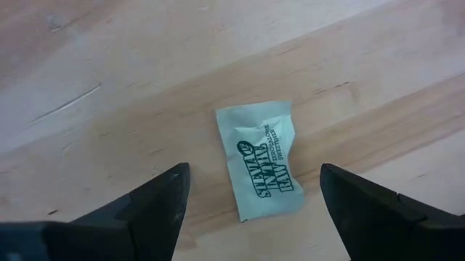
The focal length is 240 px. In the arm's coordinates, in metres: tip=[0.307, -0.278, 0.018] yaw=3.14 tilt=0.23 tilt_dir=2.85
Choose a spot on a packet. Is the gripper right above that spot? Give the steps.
Packet: pixel (256, 127)
Going straight down, the gripper lands at: (254, 170)
Offset right in the image ~ 0.000 m
Offset up in the image ~ 0.022 m
Image right, in the arm's axes = (cos(yaw), sin(yaw)) = (cos(3.14), sin(3.14)) = (-1.000, 0.002)
Image up, in the arm's axes = (-sin(yaw), cos(yaw)) = (-0.002, -1.000)
Move = offset right * image right + offset up * image up = 0.000 * (-1.000, 0.002) + 0.022 * (-0.002, -1.000) = (0.000, -0.022) m
New position = tip + move = (0.307, -0.278) + (0.000, -0.022) = (0.307, -0.300) m
Length of the move = sqrt(0.000**2 + (-0.022)**2) = 0.022 m
Lined up (within 0.02 m)? 0.022 >= 0.02, so no
